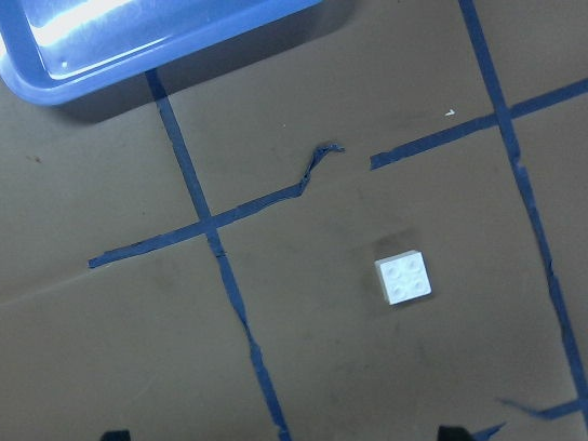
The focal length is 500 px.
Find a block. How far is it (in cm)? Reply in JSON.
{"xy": [401, 272], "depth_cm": 37.4}
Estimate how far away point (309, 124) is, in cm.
38.4
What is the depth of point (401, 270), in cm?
37.5
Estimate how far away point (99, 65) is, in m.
0.386
